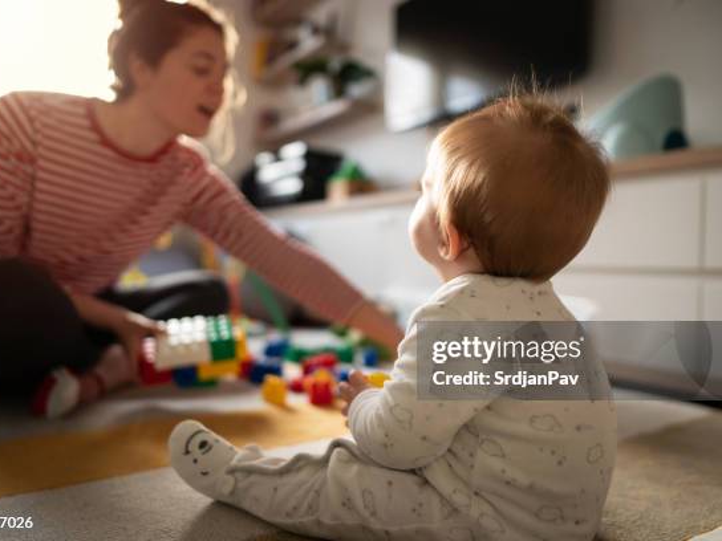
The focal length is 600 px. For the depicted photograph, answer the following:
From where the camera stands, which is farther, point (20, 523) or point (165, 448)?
point (165, 448)

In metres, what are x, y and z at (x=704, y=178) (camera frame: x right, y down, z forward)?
(0.59, -0.16, 1.06)

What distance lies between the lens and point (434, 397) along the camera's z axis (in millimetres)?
435

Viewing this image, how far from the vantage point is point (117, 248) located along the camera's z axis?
101cm

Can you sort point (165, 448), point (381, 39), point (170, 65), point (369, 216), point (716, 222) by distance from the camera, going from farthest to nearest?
1. point (381, 39)
2. point (369, 216)
3. point (716, 222)
4. point (170, 65)
5. point (165, 448)

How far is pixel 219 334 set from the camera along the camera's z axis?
1.03m

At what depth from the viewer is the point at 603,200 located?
486 millimetres

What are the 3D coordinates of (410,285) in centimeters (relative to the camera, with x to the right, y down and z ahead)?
(14, 4, 170)

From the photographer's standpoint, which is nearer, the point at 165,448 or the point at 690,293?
the point at 165,448

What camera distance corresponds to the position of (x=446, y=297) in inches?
17.9

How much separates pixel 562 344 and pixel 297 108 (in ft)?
8.24

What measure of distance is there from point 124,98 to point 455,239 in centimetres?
65

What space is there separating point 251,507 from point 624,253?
92 cm

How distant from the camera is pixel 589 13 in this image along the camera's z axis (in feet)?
4.83

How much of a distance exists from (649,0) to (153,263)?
1.72 meters

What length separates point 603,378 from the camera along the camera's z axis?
0.49m

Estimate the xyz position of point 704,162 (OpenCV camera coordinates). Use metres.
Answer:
(0.59, -0.19, 1.05)

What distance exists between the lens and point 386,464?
1.53ft

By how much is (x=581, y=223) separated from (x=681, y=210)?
740 millimetres

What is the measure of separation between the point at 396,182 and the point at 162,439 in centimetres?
156

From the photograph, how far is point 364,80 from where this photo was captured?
7.53 ft

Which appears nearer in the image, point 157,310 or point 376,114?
point 157,310

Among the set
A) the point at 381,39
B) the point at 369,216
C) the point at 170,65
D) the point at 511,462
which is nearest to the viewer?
the point at 511,462
